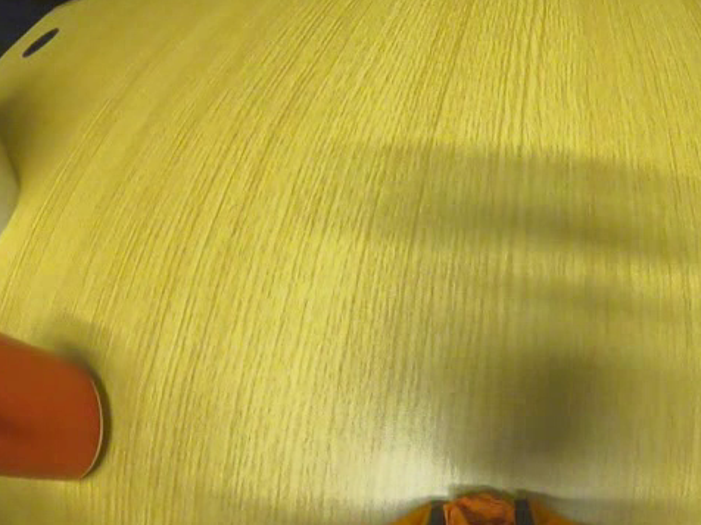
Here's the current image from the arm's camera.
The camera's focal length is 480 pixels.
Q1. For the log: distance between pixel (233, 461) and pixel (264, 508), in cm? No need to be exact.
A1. ~2 centimetres

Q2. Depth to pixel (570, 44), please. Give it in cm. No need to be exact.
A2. ~21 centimetres

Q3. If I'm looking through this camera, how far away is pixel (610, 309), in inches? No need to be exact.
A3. ~6 inches

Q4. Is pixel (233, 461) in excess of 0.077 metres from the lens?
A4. yes

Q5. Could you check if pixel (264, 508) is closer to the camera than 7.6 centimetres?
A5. no

